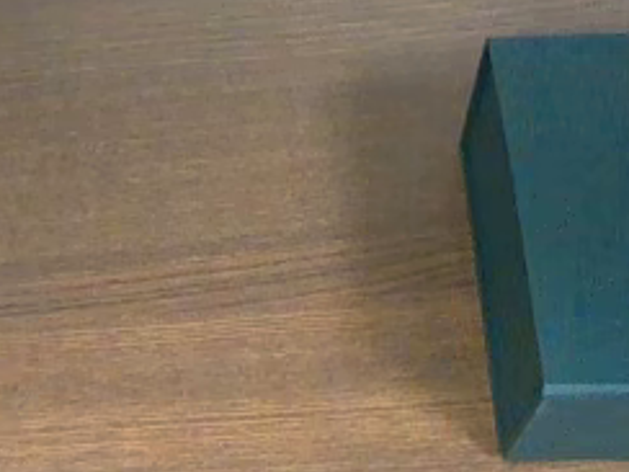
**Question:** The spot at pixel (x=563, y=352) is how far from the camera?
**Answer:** I'd say 33.1 centimeters.

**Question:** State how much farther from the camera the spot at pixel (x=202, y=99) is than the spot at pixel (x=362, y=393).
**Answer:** About 9.8 centimeters.

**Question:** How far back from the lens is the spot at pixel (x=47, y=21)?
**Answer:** The camera is 54.1 centimeters from the spot at pixel (x=47, y=21).

